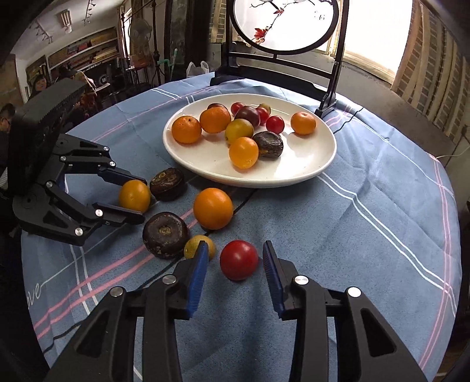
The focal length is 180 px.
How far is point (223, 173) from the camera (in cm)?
21.3
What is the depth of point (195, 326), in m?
0.12
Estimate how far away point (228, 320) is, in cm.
11.9
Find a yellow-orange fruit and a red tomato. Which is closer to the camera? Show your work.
Yellow-orange fruit: at (134, 195), depth ≈ 16.1 cm
Red tomato: at (238, 259), depth ≈ 12.9 cm
Depths: 12.9 < 16.1
Closer: red tomato
